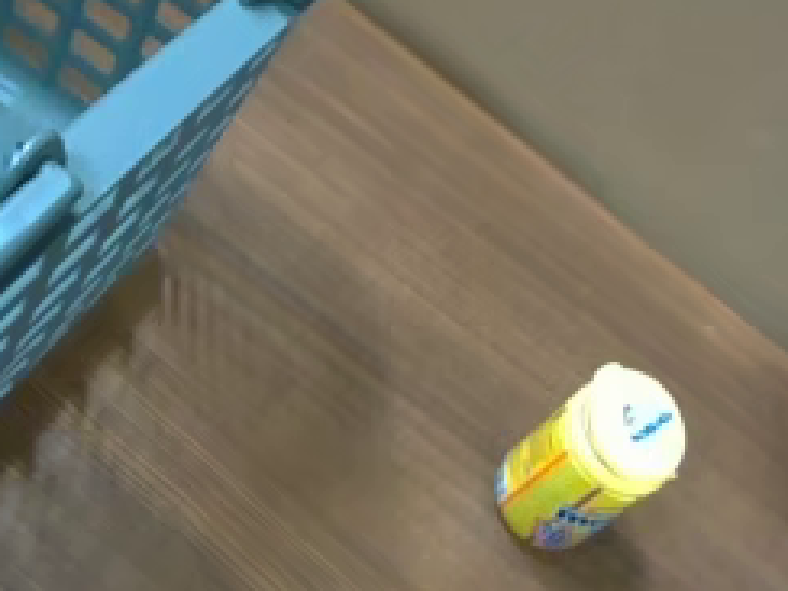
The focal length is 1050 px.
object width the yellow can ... 52mm
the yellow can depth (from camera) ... 471mm
